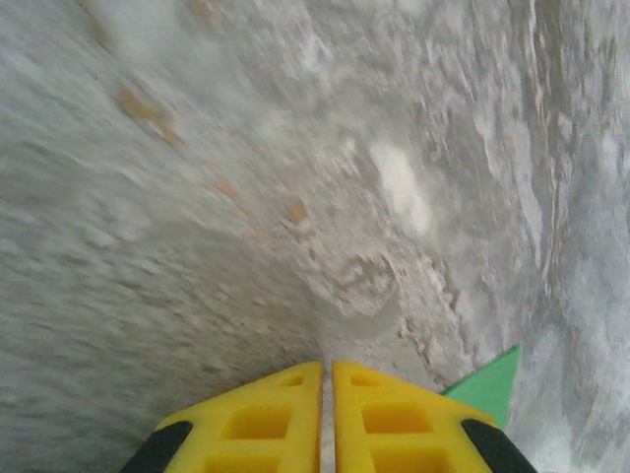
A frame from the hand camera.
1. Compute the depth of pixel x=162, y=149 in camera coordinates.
6.1 cm
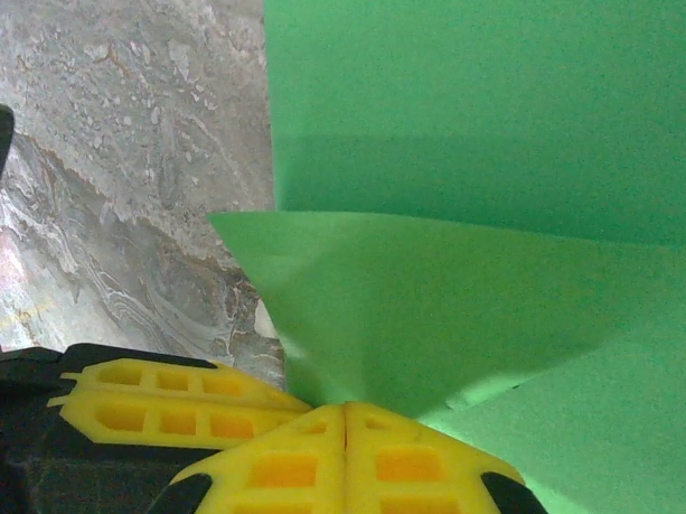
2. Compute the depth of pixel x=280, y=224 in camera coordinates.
9.8 cm
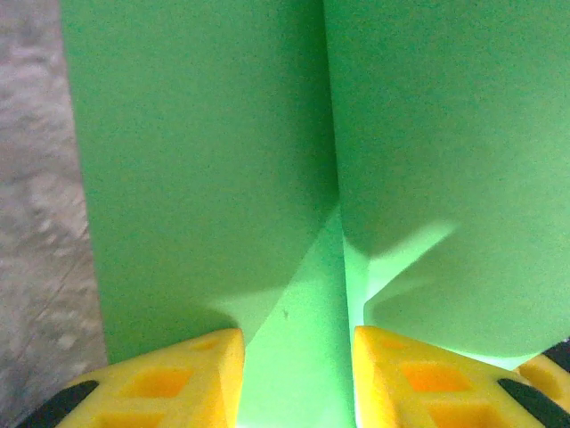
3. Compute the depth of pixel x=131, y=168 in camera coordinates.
6.1 cm
